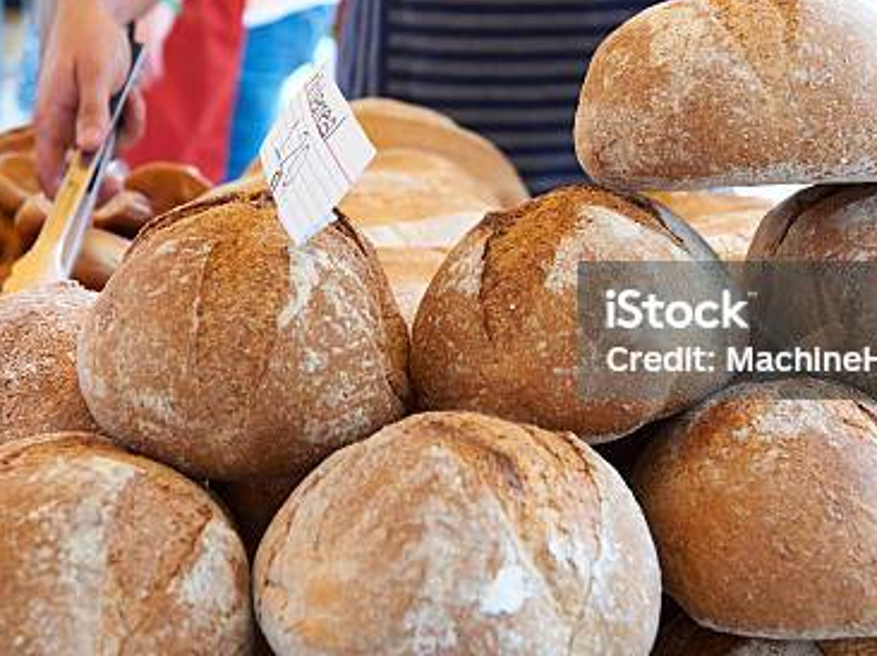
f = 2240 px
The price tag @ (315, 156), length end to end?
approx. 3.5 inches
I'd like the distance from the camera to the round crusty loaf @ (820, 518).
approx. 45.3 inches
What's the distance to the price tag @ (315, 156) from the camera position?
approx. 46.8 inches
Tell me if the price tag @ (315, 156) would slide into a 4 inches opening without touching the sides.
yes
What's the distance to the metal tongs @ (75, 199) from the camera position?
approx. 69.8 inches
